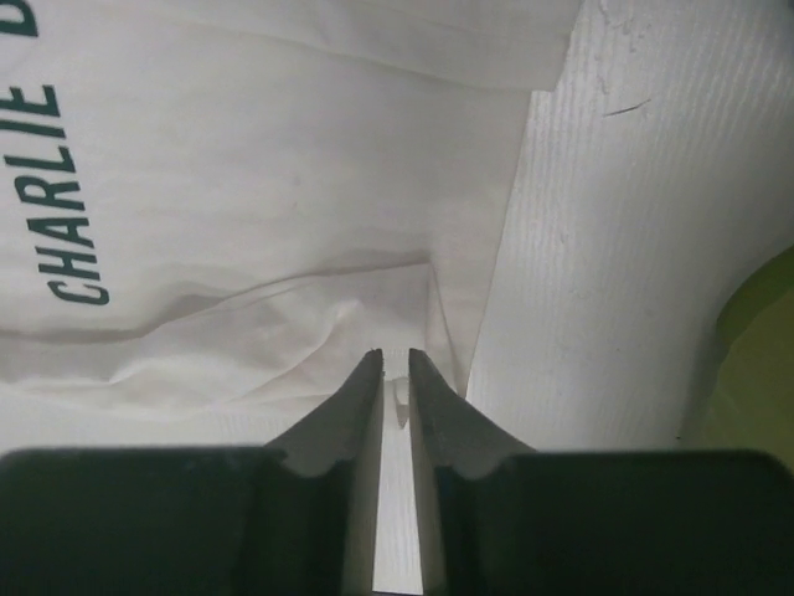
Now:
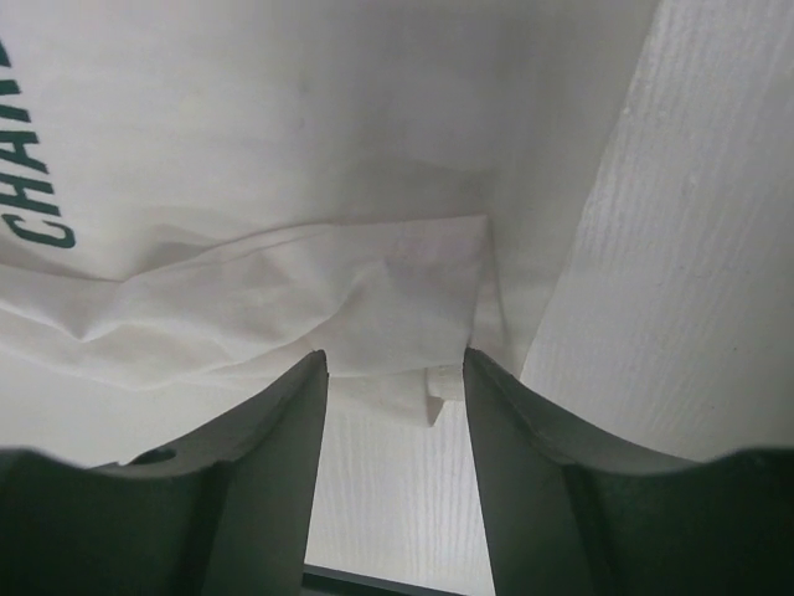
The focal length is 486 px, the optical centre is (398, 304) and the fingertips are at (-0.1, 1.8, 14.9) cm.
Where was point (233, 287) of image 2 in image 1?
[243, 327]
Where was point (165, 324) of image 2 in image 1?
[188, 360]
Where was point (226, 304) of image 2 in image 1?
[238, 341]
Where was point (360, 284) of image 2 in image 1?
[341, 320]
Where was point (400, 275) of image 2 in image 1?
[371, 310]
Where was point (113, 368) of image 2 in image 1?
[144, 401]
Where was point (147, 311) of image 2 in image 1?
[173, 350]
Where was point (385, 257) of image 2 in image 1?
[359, 298]
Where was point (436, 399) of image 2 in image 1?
[403, 406]
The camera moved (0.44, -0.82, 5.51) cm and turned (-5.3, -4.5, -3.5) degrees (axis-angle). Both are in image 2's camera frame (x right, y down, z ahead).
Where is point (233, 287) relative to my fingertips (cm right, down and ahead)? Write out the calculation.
Match in image 1: (243, 327)
Lens distortion: small
With the camera's turn undone = (243, 327) rotated by (5.3, 4.5, 3.5) degrees = (284, 274)
Shift in x = 284 - 233 = 51 px
Pixels from centre = 284 - 398 = -114 px
Depth = (focal length × move right - pixels from centre × move ahead) / shift = (486 × 0.44 - (-114) × 5.51) / 51 = (213.84 - (-628.14)) / 51 = 841.98 / 51 = 16.5 cm
Right of the camera = (x - centre x) × depth / focal length = (233 - 398) × 16.5 / 486 = -5.6 cm
Down from the camera = (y - centre y) × depth / focal length = (287 - 304) × 16.5 / 486 = -0.6 cm
From the fingertips = (right, down, depth) - fingertips = (-5.6, -0.6, 16.5) - (-0.1, 1.8, 14.9) = (-5.5, -2.4, 1.6) cm
Between the fingers? no
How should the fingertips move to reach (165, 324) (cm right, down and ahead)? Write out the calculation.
Match in image 1: (188, 360)
Lens distortion: small
With the camera's turn undone = (188, 360) rotated by (5.3, 4.5, 3.5) degrees = (231, 303)
Shift in x = 231 - 165 = 66 px
Pixels from centre = 231 - 398 = -167 px
Depth = (focal length × move right - pixels from centre × move ahead) / shift = (486 × 0.44 - (-167) × 5.51) / 66 = (213.84 - (-920.17)) / 66 = 1134.01 / 66 = 17.2 cm
Right of the camera = (x - centre x) × depth / focal length = (165 - 398) × 17.2 / 486 = -8.2 cm
Down from the camera = (y - centre y) × depth / focal length = (324 - 304) × 17.2 / 486 = 0.7 cm
From the fingertips = (right, down, depth) - fingertips = (-8.2, 0.7, 17.2) - (-0.1, 1.8, 14.9) = (-8.1, -1.1, 2.3) cm
Between the fingers? no
